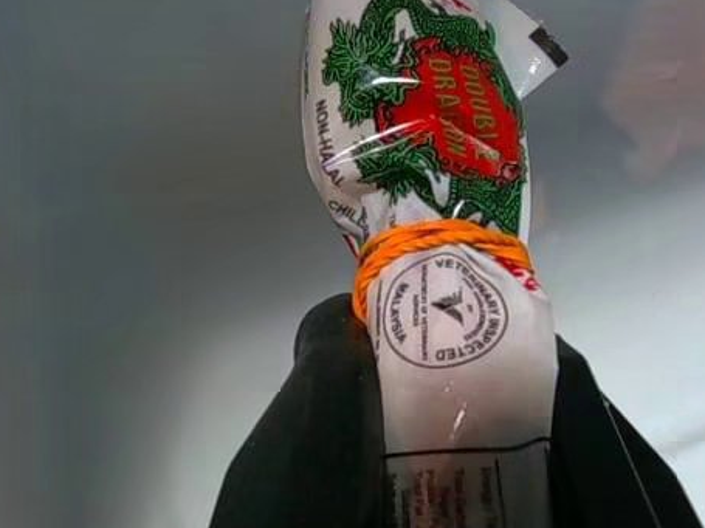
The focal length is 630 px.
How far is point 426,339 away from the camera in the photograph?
0.067 metres

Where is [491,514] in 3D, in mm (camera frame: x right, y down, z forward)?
(14, 25, 61)

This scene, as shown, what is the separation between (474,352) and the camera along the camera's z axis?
6.5cm

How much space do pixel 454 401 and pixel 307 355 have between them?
0.018 metres

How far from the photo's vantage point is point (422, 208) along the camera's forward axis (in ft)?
0.261

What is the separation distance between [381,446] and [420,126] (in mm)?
44

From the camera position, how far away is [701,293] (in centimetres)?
21.8

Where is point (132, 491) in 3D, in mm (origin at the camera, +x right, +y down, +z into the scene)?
(-63, 66, 183)

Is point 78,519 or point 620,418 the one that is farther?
point 78,519

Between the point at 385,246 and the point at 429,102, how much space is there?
24 millimetres

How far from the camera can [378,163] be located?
84 mm

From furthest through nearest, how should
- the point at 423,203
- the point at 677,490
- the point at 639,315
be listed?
the point at 639,315
the point at 423,203
the point at 677,490

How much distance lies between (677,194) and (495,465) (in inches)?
8.86

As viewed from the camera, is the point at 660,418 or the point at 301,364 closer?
the point at 301,364

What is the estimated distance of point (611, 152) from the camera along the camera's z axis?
26.2 centimetres

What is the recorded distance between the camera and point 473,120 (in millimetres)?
88

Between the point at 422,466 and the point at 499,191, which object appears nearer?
the point at 422,466

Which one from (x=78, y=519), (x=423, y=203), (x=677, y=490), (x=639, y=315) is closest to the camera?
(x=677, y=490)

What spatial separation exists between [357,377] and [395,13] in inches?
2.24

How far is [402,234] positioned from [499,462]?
2.9 cm

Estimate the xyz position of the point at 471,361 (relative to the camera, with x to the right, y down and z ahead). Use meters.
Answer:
(0.012, 0.010, 0.065)

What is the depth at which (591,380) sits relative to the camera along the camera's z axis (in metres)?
0.069

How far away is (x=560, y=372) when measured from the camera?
2.76 inches
